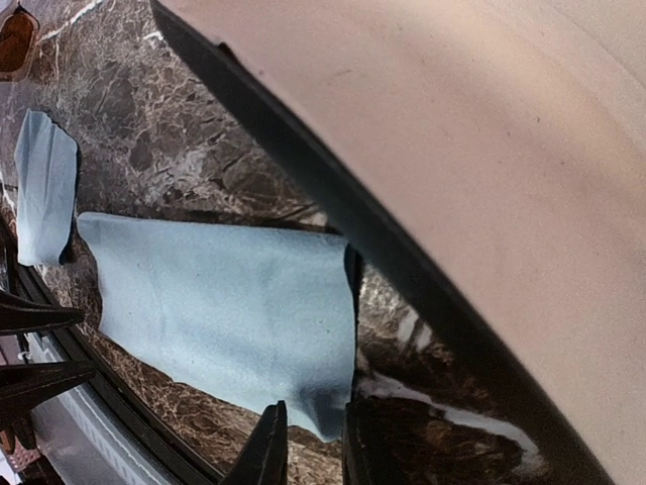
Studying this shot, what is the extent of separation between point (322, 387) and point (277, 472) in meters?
0.039

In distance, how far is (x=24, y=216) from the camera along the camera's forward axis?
217 millimetres

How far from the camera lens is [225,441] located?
0.130 metres

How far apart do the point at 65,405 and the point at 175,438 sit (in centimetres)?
19.0

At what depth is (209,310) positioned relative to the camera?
0.118 metres

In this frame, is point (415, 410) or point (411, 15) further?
point (415, 410)

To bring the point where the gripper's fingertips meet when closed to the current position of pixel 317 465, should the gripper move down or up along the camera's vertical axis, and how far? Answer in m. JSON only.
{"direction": "down", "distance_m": 0.028}

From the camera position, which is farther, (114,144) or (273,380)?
(114,144)

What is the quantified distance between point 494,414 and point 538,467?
0.084ft

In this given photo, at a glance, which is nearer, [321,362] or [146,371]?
[321,362]

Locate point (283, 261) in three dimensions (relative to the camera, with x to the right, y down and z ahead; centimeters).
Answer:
(-0.9, 0.5, 9.7)

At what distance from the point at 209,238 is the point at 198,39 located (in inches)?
3.01

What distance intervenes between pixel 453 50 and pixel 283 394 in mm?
110

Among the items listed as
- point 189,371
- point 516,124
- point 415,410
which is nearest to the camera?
point 516,124

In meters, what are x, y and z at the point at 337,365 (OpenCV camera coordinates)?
(0.007, 0.035, 0.096)

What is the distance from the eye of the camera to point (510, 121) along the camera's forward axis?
63mm

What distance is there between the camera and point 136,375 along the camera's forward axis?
0.157 meters

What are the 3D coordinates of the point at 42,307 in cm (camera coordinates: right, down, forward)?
(-13.2, 3.1, 13.1)

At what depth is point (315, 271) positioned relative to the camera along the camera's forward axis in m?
0.093

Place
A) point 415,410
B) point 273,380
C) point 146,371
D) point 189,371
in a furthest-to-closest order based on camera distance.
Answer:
point 146,371, point 189,371, point 273,380, point 415,410

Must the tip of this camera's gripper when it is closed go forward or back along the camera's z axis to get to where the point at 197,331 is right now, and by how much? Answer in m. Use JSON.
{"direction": "forward", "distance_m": 0.029}

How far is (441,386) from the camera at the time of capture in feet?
0.271

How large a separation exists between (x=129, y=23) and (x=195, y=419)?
0.610ft

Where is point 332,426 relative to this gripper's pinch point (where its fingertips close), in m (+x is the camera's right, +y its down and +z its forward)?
(0.006, 0.007, 0.007)

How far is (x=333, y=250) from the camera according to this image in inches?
3.49

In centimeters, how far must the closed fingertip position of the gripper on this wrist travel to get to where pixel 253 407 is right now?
3.3

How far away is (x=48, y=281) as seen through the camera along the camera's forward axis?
8.16 inches
